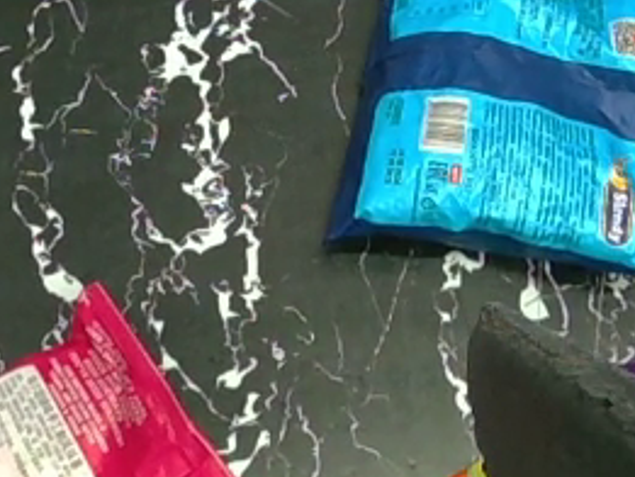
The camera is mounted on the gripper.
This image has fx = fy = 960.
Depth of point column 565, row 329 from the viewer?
~508 mm
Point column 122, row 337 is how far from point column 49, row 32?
~210 mm
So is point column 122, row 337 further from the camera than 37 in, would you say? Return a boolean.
false
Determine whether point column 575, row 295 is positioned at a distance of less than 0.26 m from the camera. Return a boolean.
false
